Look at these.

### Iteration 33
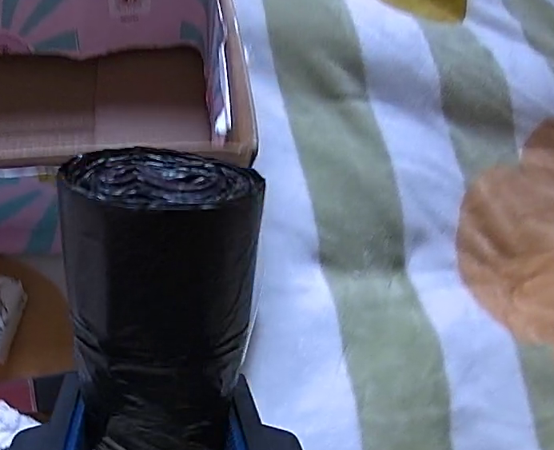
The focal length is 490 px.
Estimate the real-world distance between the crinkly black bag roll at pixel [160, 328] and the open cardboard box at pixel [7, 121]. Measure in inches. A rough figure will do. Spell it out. Twelve inches.
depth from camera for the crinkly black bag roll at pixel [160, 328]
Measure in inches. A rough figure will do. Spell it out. Three inches.
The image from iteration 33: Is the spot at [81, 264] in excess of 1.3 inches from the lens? Yes.

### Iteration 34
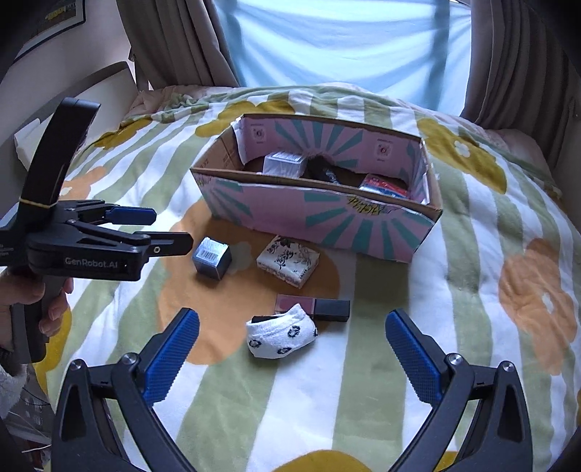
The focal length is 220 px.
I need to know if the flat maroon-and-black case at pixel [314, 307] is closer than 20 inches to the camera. Yes.
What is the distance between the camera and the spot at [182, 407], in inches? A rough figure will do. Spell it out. Six inches.
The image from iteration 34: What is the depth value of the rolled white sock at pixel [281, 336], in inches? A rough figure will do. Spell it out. Seven inches.
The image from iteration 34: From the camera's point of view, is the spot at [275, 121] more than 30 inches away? No.

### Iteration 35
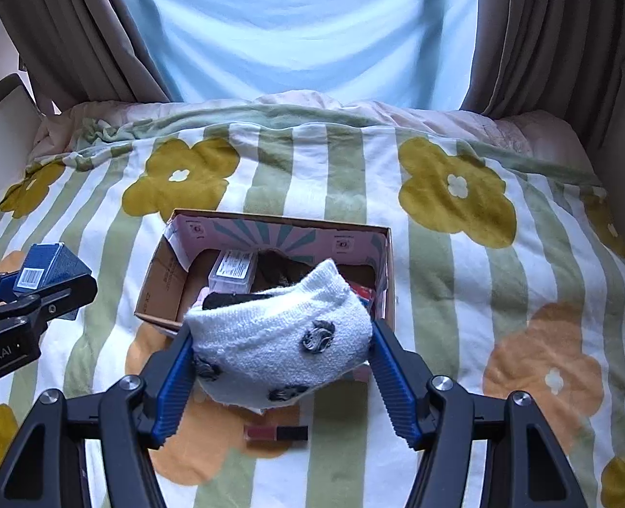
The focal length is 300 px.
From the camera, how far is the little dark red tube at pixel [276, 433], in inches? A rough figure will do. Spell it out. Twelve inches.
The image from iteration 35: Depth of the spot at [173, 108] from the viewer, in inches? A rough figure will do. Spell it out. Twenty-eight inches.
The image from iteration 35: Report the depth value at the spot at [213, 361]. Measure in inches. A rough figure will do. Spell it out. Four inches.
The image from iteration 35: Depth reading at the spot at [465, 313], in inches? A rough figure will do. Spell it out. Sixteen inches.
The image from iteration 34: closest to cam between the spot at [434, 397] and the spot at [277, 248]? The spot at [434, 397].
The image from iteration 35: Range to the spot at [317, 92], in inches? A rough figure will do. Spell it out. Twenty-six inches.
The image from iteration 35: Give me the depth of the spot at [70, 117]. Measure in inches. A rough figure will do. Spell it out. Twenty-seven inches.
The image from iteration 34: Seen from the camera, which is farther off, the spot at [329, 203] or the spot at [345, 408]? The spot at [329, 203].
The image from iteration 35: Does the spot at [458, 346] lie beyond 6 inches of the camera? Yes.
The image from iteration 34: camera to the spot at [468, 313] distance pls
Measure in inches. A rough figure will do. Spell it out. Eight inches.
